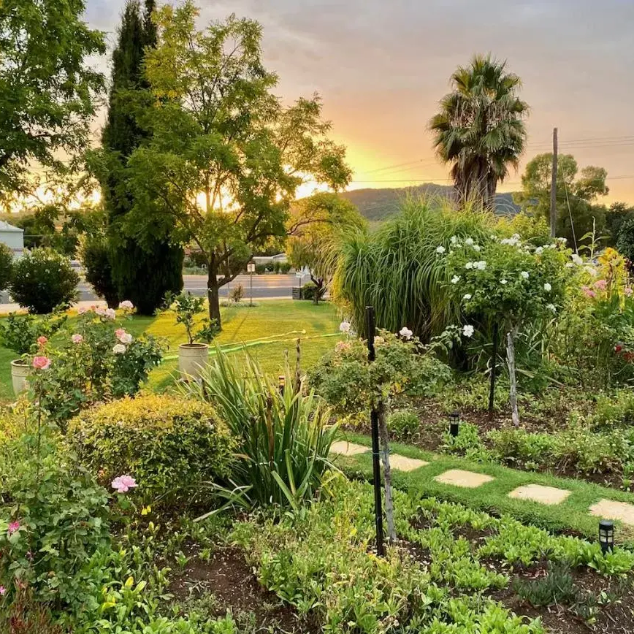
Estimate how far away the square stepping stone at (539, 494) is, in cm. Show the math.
Edge pixels: (514, 489), (565, 499)
Actual size ≈ 32.6 cm
Apparent size = sqrt((565 - 514)^2 + (499 - 489)^2) = 52 px
Focal length ≈ 600 px
Depth = focal length * actual size / apparent size = 600 * 32.6 / 52 = 376.2 cm
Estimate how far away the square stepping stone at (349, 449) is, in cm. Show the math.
Edge pixels: (332, 443), (369, 450)
Actual size ≈ 30.1 cm
Apparent size = sqrt((369 - 332)^2 + (450 - 443)^2) = 38 px
Depth = focal length * actual size / apparent size = 600 * 30.1 / 38 = 475.3 cm
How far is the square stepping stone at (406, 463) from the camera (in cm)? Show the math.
Edge pixels: (389, 455), (428, 464)
Actual size ≈ 28.8 cm
Apparent size = sqrt((428 - 389)^2 + (464 - 455)^2) = 40 px
Depth = focal length * actual size / apparent size = 600 * 28.8 / 40 = 432.0 cm
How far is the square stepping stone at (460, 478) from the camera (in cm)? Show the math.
Edge pixels: (439, 474), (489, 482)
Actual size ≈ 33.6 cm
Apparent size = sqrt((489 - 439)^2 + (482 - 474)^2) = 51 px
Depth = focal length * actual size / apparent size = 600 * 33.6 / 51 = 395.3 cm
